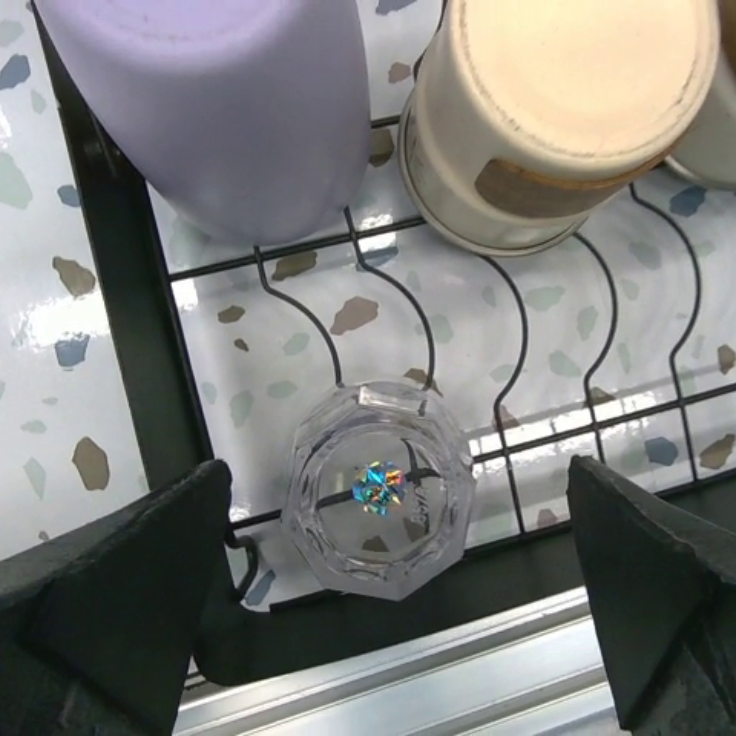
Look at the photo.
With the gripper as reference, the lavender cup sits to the left.
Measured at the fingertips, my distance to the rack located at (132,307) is 3.7 inches.
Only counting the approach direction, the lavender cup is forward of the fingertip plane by 1.4 inches.
